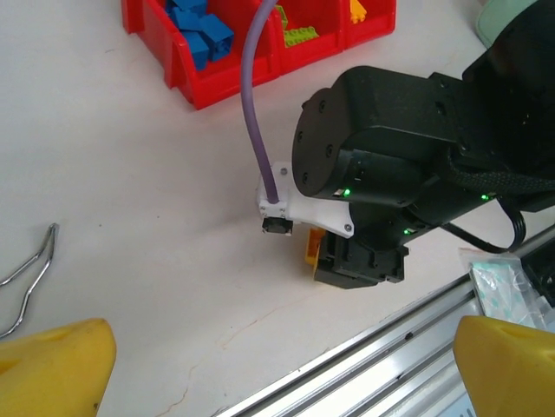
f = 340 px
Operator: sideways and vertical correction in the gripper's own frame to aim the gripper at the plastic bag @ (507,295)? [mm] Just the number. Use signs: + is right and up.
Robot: 277, -202
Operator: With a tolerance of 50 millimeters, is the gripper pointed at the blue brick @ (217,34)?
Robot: nope
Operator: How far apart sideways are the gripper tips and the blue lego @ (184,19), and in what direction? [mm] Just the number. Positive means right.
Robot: -109
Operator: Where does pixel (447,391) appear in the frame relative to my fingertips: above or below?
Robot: below
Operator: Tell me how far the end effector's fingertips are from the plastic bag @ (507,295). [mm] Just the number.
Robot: 429
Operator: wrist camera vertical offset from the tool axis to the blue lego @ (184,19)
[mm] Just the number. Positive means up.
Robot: 98
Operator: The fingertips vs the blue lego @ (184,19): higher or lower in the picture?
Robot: lower
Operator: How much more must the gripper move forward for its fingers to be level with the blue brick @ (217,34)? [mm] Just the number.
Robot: 378
